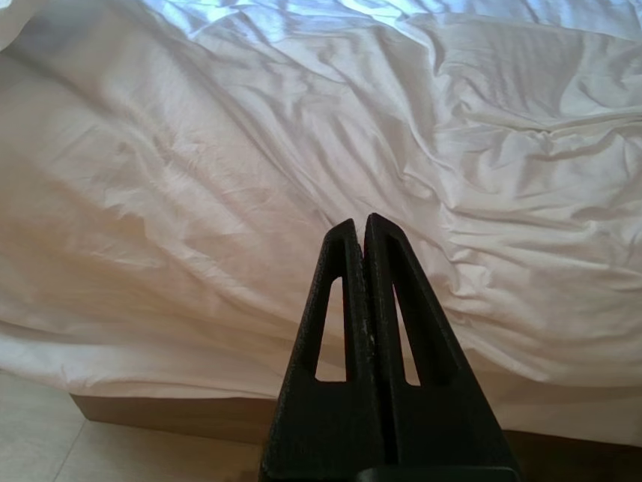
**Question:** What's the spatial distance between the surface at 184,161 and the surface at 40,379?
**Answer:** around 0.371m

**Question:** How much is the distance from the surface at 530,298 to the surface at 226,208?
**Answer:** around 0.247m

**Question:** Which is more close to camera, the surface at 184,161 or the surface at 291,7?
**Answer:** the surface at 184,161

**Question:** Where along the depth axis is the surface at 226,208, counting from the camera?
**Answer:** around 0.401m

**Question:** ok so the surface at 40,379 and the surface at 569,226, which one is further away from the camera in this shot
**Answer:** the surface at 40,379

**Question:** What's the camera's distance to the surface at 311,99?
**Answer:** around 0.474m

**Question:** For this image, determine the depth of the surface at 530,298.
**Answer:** around 0.371m

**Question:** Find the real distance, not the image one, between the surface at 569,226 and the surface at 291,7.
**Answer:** around 0.525m

